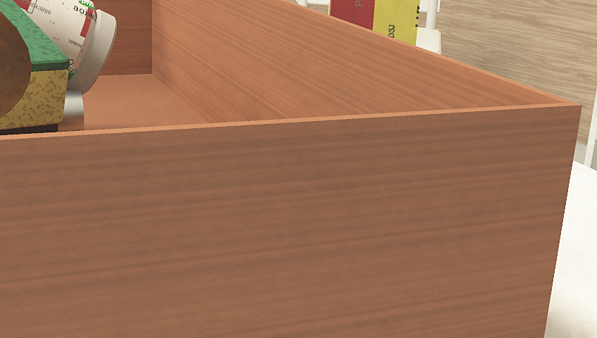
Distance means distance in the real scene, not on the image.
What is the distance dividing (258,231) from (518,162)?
3.79 inches

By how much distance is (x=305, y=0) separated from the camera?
97.60 inches

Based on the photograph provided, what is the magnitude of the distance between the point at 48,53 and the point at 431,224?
252mm

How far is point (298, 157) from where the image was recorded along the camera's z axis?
25.6cm

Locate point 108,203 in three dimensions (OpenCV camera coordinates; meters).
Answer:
(-0.053, 0.010, 0.236)

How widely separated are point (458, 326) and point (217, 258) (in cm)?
10.0

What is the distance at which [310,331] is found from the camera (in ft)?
0.912

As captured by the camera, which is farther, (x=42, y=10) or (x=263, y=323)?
(x=42, y=10)

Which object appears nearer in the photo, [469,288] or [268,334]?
[268,334]

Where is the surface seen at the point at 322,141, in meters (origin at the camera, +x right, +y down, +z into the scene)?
(0.007, -0.008, 0.257)

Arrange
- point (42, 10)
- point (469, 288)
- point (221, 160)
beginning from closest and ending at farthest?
point (221, 160) → point (469, 288) → point (42, 10)

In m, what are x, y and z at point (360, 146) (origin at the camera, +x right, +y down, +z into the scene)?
(0.019, -0.007, 0.263)

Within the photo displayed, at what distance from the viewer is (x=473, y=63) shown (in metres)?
3.441

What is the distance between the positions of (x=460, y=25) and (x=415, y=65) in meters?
3.188

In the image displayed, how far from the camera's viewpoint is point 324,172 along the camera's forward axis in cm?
26.1

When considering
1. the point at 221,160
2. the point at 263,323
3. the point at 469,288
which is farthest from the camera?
the point at 469,288

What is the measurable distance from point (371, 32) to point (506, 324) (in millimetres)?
173

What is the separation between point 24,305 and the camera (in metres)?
0.236

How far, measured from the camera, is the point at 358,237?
0.899ft

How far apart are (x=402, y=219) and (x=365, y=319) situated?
37 millimetres

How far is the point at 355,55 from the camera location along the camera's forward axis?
0.439m

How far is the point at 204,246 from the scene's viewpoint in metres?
0.252
